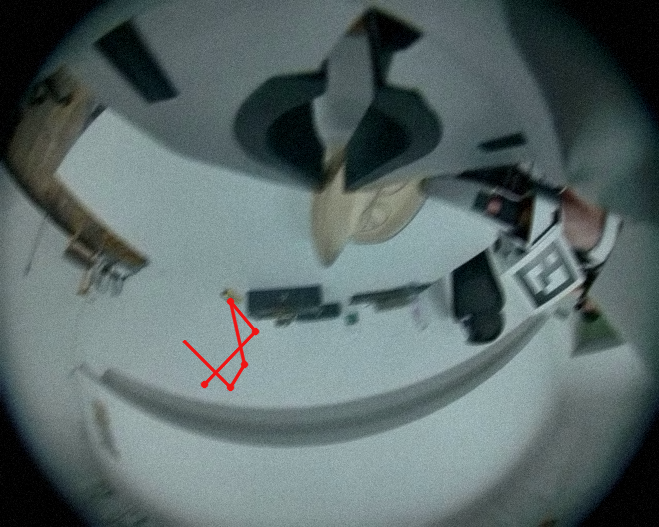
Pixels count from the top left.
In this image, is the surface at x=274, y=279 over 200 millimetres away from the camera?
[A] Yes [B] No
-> A
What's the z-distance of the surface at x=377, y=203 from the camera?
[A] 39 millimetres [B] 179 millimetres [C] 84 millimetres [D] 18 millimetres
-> B
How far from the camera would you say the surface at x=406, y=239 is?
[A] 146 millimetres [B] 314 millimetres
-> B
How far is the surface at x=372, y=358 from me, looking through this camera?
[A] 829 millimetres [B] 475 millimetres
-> A
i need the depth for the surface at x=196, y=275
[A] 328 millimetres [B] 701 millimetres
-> A
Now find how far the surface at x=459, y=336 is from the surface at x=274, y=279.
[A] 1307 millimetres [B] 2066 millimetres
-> A
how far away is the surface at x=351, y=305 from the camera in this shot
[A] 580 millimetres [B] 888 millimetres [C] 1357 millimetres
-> B
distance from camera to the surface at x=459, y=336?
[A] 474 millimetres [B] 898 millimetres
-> B
